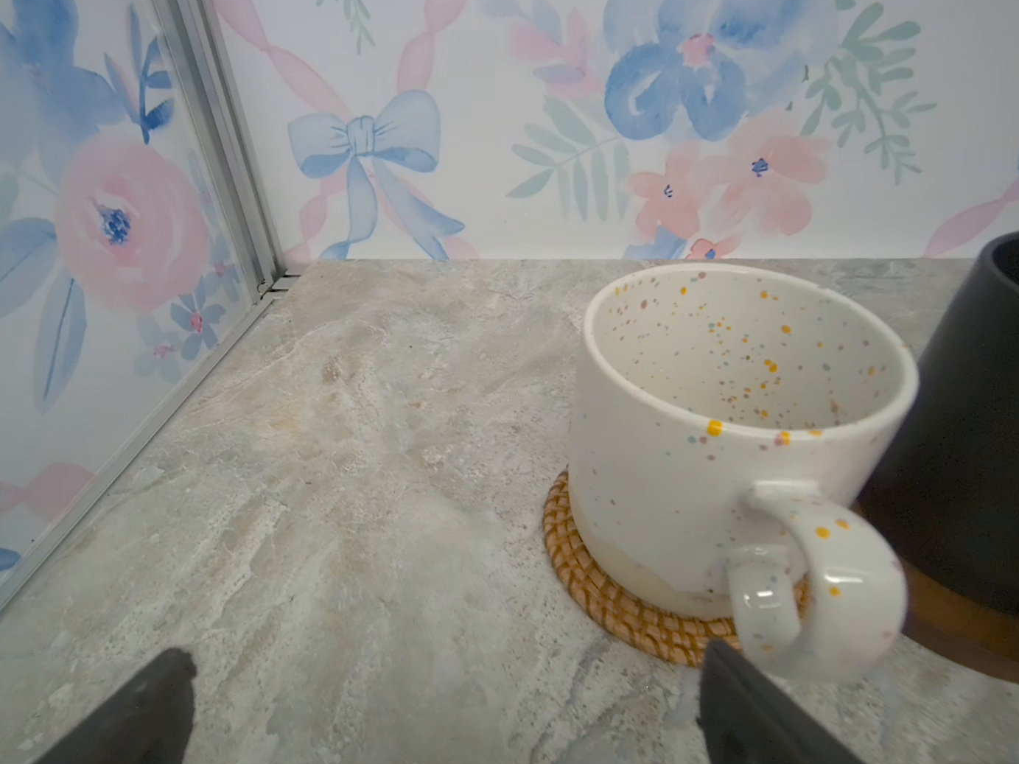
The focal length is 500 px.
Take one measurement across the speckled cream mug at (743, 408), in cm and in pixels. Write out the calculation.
Real size ≈ 11.2 cm
Edges: (733, 617), (751, 267)
Size in pixels = √((751 − 733)² + (617 − 267)²) = 350 px
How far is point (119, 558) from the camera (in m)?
0.24
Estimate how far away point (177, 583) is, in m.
0.23
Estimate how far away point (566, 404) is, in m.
0.29
